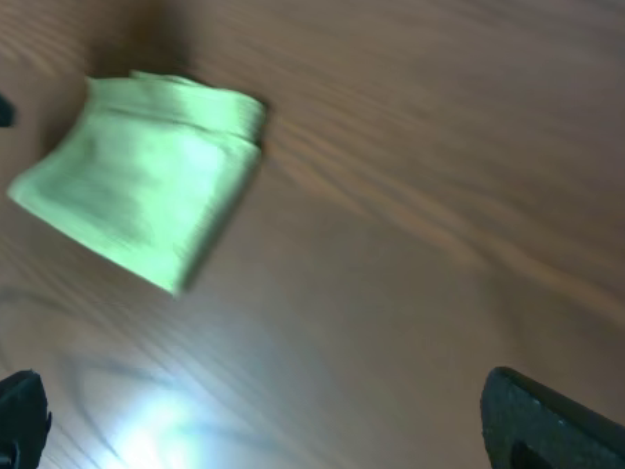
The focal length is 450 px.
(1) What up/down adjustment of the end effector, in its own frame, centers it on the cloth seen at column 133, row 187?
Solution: down 4.5 centimetres
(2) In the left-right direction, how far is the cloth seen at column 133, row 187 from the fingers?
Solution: left 10.5 centimetres
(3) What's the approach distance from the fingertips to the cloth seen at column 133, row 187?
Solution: 28.4 centimetres
